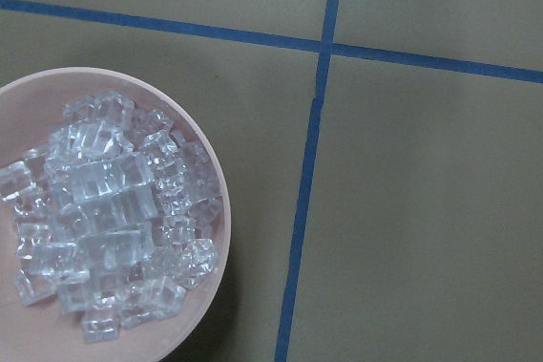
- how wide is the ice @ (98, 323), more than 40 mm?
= No.
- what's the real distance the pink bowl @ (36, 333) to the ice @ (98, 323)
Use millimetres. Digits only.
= 44
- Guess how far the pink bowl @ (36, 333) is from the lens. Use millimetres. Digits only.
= 318
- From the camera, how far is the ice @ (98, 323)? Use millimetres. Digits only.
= 323
